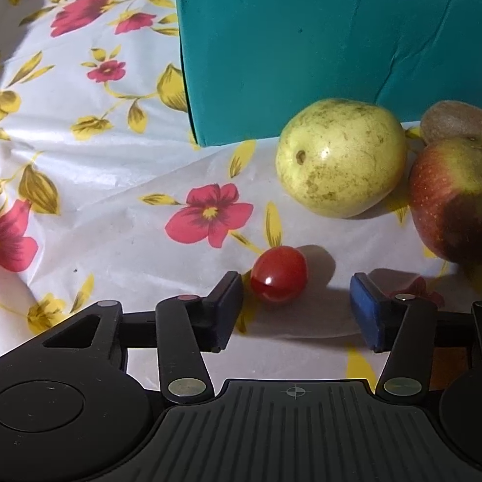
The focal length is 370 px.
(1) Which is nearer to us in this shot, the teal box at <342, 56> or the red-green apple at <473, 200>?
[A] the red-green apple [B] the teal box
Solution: A
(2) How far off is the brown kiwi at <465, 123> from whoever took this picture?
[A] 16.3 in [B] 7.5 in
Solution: B
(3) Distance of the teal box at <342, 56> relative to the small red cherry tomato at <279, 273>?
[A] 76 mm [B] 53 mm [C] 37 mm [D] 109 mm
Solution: D
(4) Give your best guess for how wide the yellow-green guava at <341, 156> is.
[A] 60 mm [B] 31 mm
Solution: A
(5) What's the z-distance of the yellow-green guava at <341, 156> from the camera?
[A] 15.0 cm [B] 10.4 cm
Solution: A
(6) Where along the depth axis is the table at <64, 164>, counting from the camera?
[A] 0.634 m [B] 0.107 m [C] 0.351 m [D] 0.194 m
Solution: D
